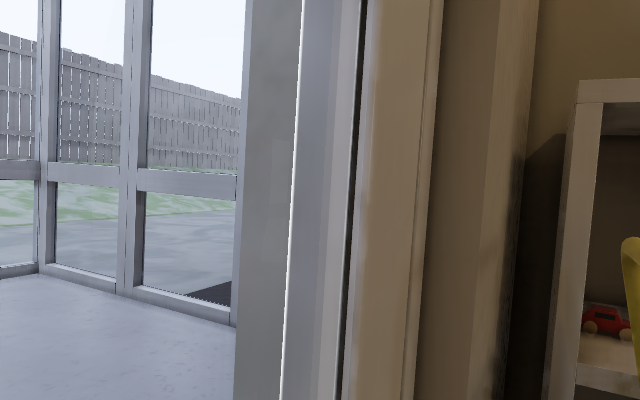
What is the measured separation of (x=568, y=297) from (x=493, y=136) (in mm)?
288

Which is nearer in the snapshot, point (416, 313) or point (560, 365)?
point (416, 313)

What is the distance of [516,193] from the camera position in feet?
2.648

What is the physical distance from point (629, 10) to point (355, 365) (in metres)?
0.963

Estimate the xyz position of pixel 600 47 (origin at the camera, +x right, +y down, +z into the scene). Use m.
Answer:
(0.576, -0.313, 0.892)

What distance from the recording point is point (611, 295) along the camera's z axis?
0.874m

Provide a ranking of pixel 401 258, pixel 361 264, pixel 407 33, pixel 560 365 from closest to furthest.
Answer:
pixel 361 264, pixel 407 33, pixel 401 258, pixel 560 365

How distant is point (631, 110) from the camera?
593 millimetres

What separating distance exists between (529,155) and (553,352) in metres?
0.502

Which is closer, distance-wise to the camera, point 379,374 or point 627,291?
point 379,374

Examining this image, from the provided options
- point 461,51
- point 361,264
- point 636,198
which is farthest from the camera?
point 636,198

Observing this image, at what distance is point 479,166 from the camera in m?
0.407

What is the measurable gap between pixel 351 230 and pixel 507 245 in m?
0.522

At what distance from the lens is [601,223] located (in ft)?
2.883

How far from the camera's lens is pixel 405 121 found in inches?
13.33

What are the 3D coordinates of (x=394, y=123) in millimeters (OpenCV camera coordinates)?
(54, -56, 316)

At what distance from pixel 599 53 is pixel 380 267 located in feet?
2.820

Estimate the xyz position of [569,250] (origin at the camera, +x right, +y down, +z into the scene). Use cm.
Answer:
(33.1, 6.7, 57.5)

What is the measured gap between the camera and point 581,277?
56.9 cm

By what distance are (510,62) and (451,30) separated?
0.143 metres

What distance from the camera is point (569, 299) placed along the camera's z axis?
57.6 centimetres

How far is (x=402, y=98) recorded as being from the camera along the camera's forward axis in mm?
327

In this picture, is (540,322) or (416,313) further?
(540,322)
